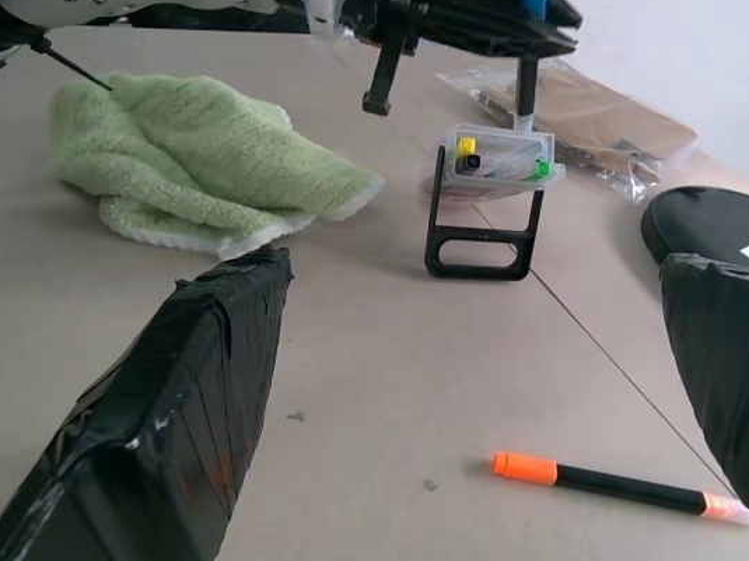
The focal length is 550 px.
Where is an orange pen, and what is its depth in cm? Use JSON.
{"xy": [539, 470], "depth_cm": 26.1}
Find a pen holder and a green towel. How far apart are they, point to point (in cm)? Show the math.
Pen holder: at (440, 235), depth ≈ 35.5 cm
Green towel: at (196, 165), depth ≈ 36.7 cm
Offset across the image ≈ 16.9 cm
Depth offset = 36.7 - 35.5 = 1.2 cm
Total distance = √(offset across the image² + depth offset²) = √(16.9² + 1.2²) = 16.9 cm
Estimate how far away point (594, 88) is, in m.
0.622
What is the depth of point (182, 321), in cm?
6.9
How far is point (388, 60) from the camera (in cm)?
28.2
